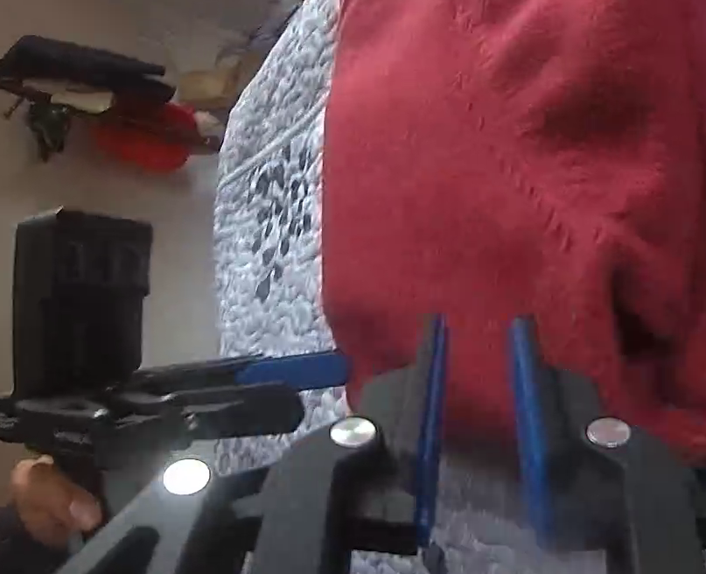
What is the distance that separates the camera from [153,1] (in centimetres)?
235.8

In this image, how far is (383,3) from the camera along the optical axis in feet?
0.88

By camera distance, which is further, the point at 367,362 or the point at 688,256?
the point at 367,362

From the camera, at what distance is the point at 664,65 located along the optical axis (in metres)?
0.13

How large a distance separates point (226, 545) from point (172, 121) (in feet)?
7.70

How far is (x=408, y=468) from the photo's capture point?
8.2cm

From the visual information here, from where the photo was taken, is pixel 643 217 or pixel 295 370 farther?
pixel 295 370

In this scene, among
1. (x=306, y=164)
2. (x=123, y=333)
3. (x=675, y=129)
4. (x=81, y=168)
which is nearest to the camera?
(x=675, y=129)

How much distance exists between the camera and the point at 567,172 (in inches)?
6.04

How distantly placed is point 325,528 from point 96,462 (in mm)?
116

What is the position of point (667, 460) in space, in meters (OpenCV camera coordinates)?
(0.045, 0.028, 0.067)

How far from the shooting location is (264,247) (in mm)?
548

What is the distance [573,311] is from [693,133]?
0.06 m

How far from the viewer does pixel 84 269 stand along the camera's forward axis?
218 millimetres

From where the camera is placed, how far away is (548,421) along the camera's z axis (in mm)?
84

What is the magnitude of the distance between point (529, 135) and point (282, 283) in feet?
1.18

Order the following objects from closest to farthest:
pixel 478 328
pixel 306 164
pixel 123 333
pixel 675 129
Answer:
pixel 675 129, pixel 478 328, pixel 123 333, pixel 306 164

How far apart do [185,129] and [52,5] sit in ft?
3.19

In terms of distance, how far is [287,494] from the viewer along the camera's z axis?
0.07 metres

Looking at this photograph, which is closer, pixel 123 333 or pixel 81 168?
pixel 123 333

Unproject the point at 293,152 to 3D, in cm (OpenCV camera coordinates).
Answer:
(-6.0, -12.7, 50.9)

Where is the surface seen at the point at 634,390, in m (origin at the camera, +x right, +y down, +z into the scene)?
(0.080, 0.033, 0.140)

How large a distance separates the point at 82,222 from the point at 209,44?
2736 mm
